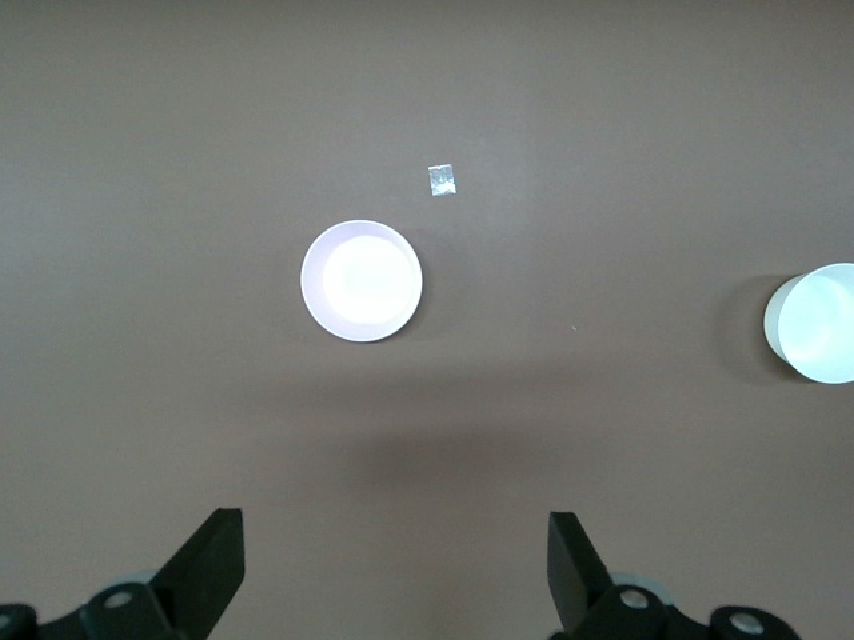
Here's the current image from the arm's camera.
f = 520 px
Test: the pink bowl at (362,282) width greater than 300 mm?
No
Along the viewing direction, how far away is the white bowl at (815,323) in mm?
541 mm
